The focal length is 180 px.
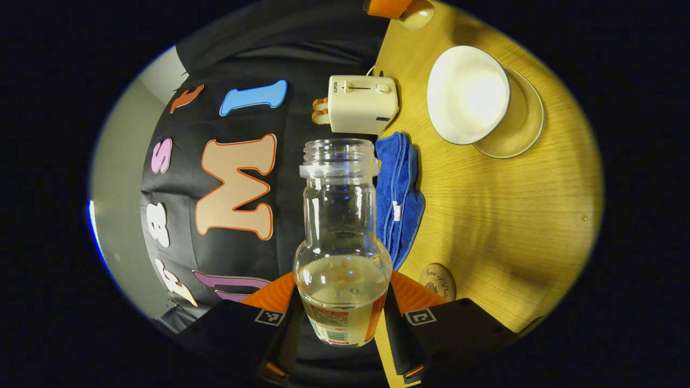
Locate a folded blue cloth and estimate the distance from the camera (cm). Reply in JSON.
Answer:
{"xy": [398, 200], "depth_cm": 27.2}

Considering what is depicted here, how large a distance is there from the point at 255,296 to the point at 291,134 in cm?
50.2

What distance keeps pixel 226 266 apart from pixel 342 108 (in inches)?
25.59

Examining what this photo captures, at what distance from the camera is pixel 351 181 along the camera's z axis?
8.1 centimetres

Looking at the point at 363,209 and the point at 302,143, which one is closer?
the point at 363,209

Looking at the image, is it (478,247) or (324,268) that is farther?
(478,247)

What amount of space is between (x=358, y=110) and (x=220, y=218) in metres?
0.532

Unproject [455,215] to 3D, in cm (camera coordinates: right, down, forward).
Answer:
(12.9, 2.4, 17.2)

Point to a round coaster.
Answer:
(438,279)

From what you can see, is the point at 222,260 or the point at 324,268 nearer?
the point at 324,268

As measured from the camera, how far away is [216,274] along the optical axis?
44.9cm

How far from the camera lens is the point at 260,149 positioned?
0.466m

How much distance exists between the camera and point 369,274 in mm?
83

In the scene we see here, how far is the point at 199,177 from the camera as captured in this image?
1.417 ft

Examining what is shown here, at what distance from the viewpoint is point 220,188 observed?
0.446 metres

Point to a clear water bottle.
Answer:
[342,253]

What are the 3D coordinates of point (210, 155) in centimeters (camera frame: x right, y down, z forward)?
(-45.8, -16.4, 43.7)

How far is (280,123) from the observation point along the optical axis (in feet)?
1.540

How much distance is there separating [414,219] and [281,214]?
0.383 m

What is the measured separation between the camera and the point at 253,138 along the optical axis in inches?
18.22
